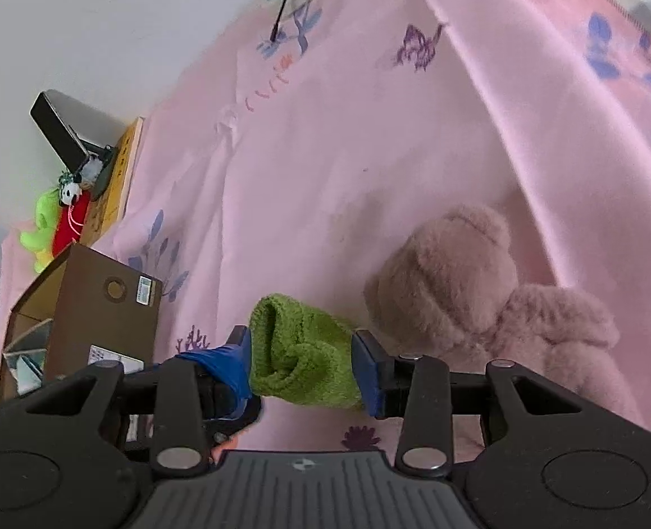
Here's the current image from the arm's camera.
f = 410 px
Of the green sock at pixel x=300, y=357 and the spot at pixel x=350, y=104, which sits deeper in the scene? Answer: the spot at pixel x=350, y=104
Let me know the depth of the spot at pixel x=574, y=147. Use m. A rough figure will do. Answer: approx. 0.19 m
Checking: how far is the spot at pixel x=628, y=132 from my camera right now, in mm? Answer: approx. 169 mm
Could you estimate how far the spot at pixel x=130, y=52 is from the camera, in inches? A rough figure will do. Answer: approx. 23 in
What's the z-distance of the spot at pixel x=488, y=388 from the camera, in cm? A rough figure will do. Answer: approx. 8 cm
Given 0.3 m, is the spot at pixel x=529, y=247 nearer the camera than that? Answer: yes
